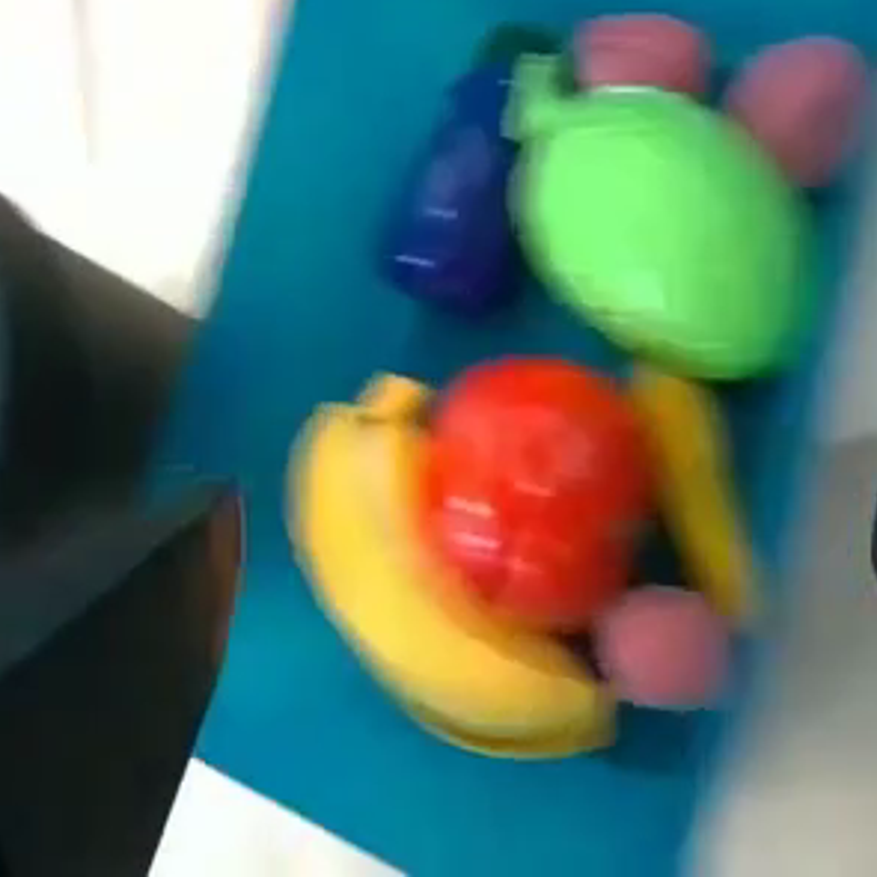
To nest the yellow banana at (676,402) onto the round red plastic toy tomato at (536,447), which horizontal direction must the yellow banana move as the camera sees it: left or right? left
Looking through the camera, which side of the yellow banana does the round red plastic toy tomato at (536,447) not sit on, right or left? right
